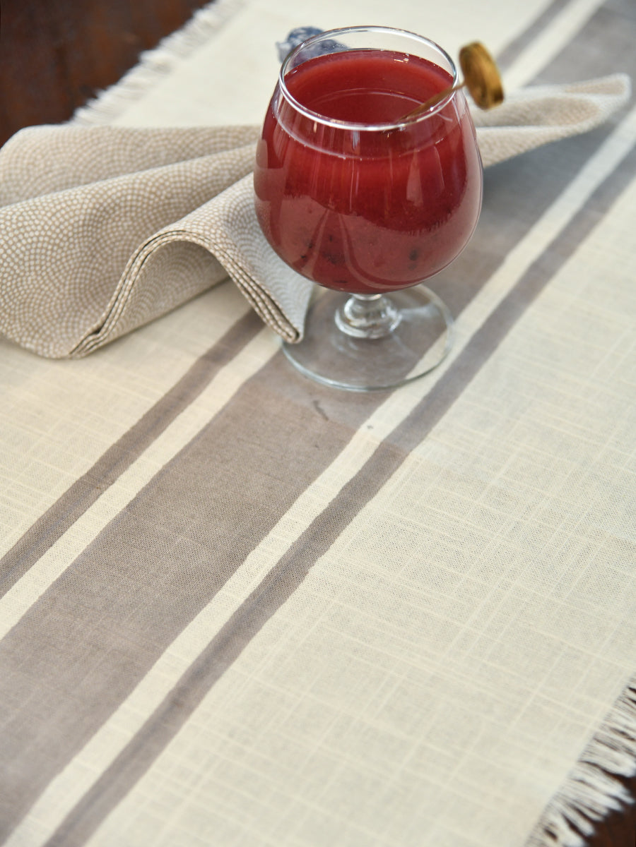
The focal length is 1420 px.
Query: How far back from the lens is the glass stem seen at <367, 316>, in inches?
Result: 22.4 inches.
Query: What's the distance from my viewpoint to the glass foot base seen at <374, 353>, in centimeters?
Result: 56.0 centimeters.
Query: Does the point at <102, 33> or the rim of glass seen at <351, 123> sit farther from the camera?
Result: The point at <102, 33>.
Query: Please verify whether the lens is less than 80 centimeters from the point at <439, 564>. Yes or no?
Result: Yes.
